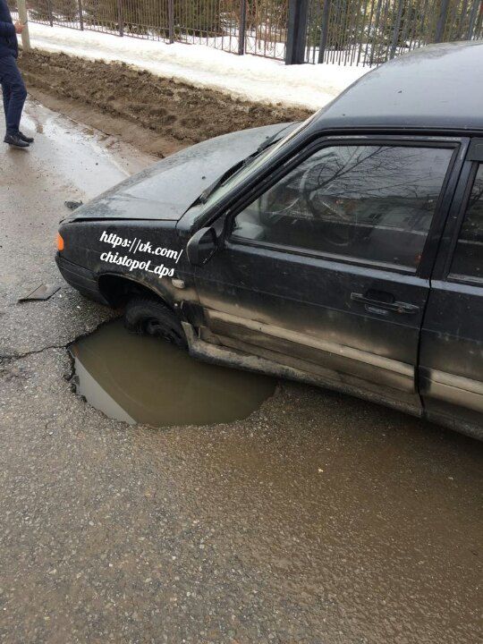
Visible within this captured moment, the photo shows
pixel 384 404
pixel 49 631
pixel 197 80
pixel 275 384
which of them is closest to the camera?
pixel 49 631

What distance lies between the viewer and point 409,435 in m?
2.94

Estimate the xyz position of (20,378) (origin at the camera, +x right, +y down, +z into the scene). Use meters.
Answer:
(-1.40, 0.36, 3.34)

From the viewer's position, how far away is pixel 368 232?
2418 millimetres

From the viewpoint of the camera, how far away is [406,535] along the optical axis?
2.44 m

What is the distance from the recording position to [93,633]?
2.09 m

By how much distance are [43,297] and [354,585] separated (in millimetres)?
3019

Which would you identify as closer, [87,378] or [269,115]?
[87,378]

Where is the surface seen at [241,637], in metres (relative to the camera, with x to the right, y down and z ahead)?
(0.00, 1.23, 2.06)

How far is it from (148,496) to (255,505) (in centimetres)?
53

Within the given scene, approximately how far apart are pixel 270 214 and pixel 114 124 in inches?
266

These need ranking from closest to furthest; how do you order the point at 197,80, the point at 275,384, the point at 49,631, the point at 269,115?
the point at 49,631
the point at 275,384
the point at 269,115
the point at 197,80

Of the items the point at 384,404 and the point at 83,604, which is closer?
the point at 83,604

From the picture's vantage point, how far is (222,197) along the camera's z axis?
2.76m

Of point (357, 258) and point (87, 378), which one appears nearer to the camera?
point (357, 258)

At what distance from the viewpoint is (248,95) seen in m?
8.39

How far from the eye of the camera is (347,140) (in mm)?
2398

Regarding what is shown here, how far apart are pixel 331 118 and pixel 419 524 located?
1940 mm

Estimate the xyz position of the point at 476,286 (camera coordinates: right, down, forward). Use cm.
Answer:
(97, -15, 217)

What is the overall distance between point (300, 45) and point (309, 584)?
32.6ft

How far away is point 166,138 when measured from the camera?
7.62m

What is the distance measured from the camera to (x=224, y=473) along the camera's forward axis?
275 centimetres

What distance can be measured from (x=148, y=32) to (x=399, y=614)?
14.8 metres
